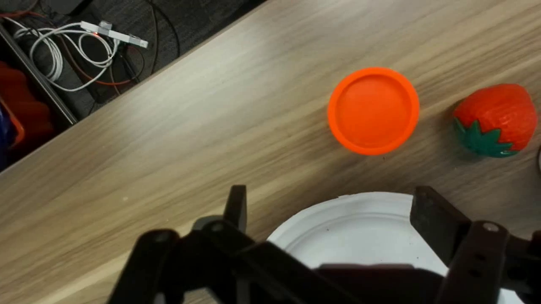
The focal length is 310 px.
Edge to edge, the orange lid at pixel (x=372, y=111) spans 5 centimetres.
The distance between the lens and the orange lid at pixel (x=372, y=111) is 18 centimetres.
